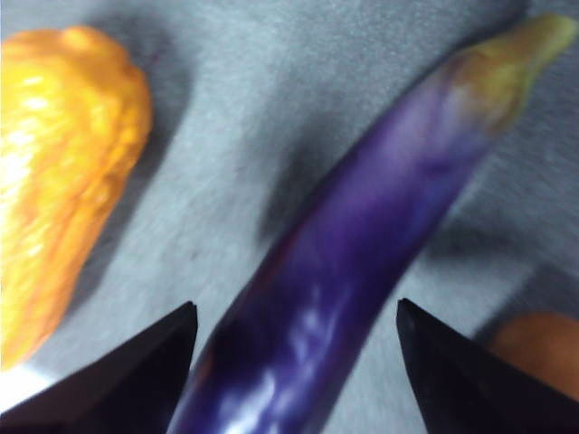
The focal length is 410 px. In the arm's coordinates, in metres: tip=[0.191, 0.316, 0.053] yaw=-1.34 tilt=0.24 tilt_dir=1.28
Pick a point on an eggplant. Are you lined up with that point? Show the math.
Eggplant: at (362, 262)
Where the gripper would land: (299, 313)
Offset right in the image ≈ 0.017 m
Offset up in the image ≈ 0.017 m
Image right, in the arm's axes = (cos(yaw), sin(yaw)) = (cos(-1.34), sin(-1.34)) = (0.229, -0.973)
Image up, in the arm's axes = (-sin(yaw), cos(yaw)) = (0.973, 0.229)
Move = offset right × image right + offset up × image up = 0.017 × (0.229, -0.973) + 0.017 × (0.973, 0.229) = (0.020, -0.013) m
Goal = tip + move = (0.191, 0.316) + (0.020, -0.013) = (0.211, 0.303) m
Distance to move = √(0.020² + (-0.013)²) = 0.024 m
Lined up (within 0.02 m)? 0.024 ≥ 0.02, so no
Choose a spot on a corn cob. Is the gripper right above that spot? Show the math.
Corn cob: at (54, 181)
Where the gripper would land: (299, 313)
Offset right in the image ≈ -0.073 m
Offset up in the image ≈ 0.039 m
Image right, in the arm's axes = (cos(yaw), sin(yaw)) = (cos(-1.34), sin(-1.34)) = (0.229, -0.973)
Image up, in the arm's axes = (-sin(yaw), cos(yaw)) = (0.973, 0.229)
Move = offset right × image right + offset up × image up = -0.073 × (0.229, -0.973) + 0.039 × (0.973, 0.229) = (0.021, 0.080) m
Goal = tip + move = (0.191, 0.316) + (0.021, 0.080) = (0.212, 0.396) m
Distance to move = √(0.021² + 0.080²) = 0.083 m
Lined up (within 0.02 m)? 0.083 ≥ 0.02, so no
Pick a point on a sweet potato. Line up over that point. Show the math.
Sweet potato: at (534, 347)
Where the gripper would land: (299, 313)
Offset right in the image ≈ 0.068 m
Offset up in the image ≈ -0.007 m
Image right, in the arm's axes = (cos(yaw), sin(yaw)) = (cos(-1.34), sin(-1.34)) = (0.229, -0.973)
Image up, in the arm's axes = (-sin(yaw), cos(yaw)) = (0.973, 0.229)
Move = offset right × image right + offset up × image up = 0.068 × (0.229, -0.973) + (-0.007) × (0.973, 0.229) = (0.009, -0.068) m
Goal = tip + move = (0.191, 0.316) + (0.009, -0.068) = (0.200, 0.248) m
Distance to move = √(0.009² + (-0.068)²) = 0.069 m
Lined up before moving (within 0.02 m)? 0.069 ≥ 0.02, so no
